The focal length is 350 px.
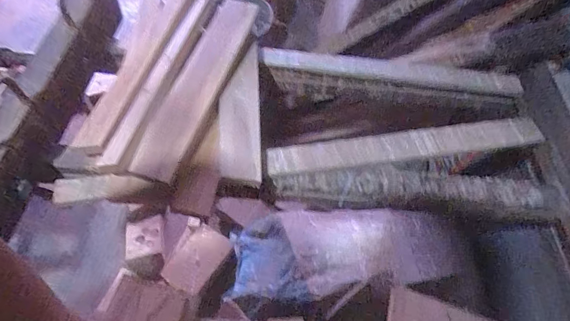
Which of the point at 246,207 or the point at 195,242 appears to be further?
the point at 246,207

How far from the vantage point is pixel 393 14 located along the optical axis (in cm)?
125.6

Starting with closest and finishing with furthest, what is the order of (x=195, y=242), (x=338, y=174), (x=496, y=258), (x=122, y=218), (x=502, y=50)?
1. (x=338, y=174)
2. (x=502, y=50)
3. (x=496, y=258)
4. (x=195, y=242)
5. (x=122, y=218)

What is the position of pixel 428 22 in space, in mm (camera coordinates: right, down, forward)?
(470, -451, 1150)

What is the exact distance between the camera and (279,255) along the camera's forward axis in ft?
3.378

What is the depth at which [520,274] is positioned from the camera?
904mm

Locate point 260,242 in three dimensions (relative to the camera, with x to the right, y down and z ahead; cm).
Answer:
(-7.9, 26.3, 113.3)

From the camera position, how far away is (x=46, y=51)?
0.929 meters

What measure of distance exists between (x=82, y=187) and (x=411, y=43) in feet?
3.888

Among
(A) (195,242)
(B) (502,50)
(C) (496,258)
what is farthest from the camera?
(A) (195,242)

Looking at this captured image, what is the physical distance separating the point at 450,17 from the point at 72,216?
1410mm

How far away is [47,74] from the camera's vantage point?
0.941 metres

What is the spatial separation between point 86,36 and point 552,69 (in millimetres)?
1129

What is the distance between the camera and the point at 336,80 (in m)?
0.883

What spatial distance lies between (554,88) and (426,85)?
27.7 cm

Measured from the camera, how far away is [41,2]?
6.878 ft

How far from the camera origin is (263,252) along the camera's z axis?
108.8cm

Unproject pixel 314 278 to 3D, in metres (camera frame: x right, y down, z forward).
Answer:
(0.078, 0.316, 0.946)

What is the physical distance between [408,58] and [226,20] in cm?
49.1

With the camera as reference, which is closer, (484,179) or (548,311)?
(484,179)

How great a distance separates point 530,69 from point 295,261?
754 mm

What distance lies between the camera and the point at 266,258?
1059mm
